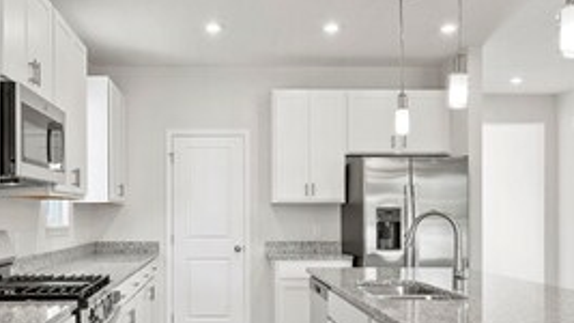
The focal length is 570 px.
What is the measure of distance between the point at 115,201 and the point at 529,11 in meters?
3.49

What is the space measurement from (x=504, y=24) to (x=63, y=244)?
3.81 m

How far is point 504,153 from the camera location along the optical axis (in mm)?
7559

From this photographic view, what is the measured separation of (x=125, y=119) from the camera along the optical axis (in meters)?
5.28

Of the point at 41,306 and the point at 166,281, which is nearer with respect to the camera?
the point at 41,306

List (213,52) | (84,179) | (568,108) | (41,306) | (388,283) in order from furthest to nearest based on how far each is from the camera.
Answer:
(568,108) > (213,52) > (84,179) > (388,283) > (41,306)

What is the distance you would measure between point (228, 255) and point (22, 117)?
3.34 meters

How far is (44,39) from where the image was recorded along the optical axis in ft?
9.12

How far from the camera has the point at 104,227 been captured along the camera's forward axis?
206 inches

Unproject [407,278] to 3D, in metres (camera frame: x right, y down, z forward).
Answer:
(0.60, 0.62, 3.00)

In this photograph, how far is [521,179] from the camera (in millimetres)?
7488

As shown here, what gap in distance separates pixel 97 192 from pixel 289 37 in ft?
6.51

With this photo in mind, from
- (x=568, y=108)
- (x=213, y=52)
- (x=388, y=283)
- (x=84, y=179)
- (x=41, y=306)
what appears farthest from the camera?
(x=568, y=108)

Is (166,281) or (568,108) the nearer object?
(166,281)

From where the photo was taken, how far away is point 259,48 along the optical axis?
5.00 metres

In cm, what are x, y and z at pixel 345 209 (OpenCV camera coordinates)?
(50, 47, 535)

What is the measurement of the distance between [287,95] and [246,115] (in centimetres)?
51

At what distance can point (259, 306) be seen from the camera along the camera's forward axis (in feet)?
17.7

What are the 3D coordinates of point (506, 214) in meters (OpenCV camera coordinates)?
(2.67, 0.69, 7.45)

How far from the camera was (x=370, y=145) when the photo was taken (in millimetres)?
5278

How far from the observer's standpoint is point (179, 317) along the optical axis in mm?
5246

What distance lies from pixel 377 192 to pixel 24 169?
123 inches

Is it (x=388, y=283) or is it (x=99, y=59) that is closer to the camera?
(x=388, y=283)
